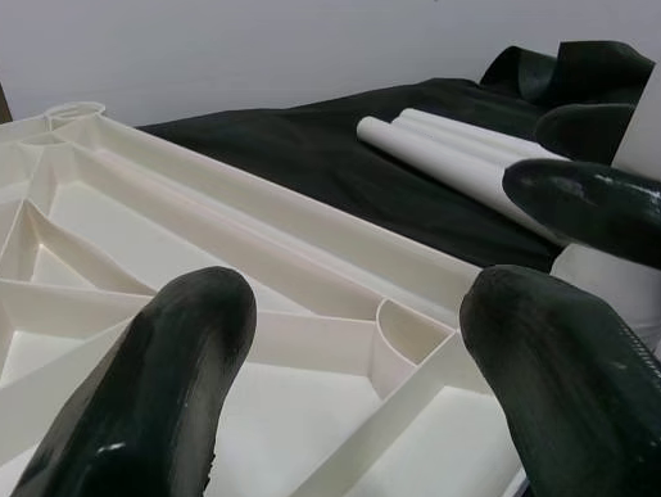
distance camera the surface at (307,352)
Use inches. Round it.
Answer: ~8 inches
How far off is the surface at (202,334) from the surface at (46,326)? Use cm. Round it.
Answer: ~20 centimeters
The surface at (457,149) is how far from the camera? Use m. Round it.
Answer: ~0.42 meters
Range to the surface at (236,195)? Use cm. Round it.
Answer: ~31 centimeters
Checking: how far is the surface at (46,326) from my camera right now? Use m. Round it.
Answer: ~0.23 meters
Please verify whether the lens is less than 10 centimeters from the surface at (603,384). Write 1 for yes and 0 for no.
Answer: 1
